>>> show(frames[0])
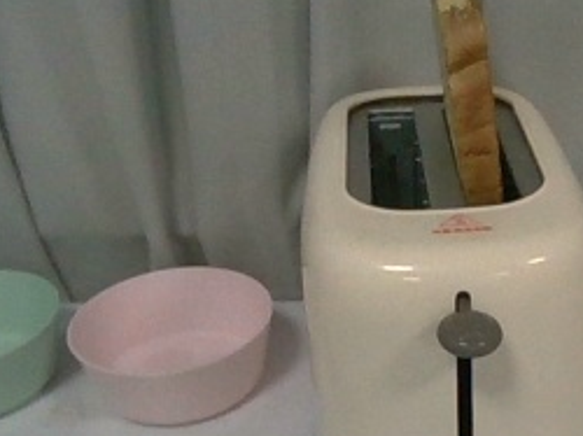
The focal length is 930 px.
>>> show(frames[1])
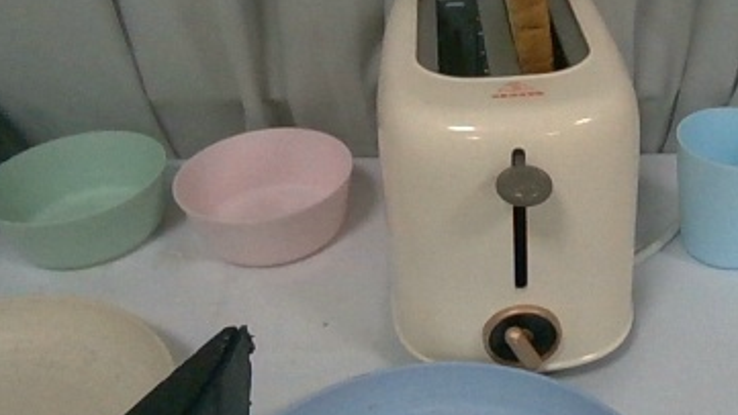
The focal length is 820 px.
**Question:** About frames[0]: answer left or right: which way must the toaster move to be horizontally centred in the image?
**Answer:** left

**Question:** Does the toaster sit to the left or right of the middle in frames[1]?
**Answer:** right

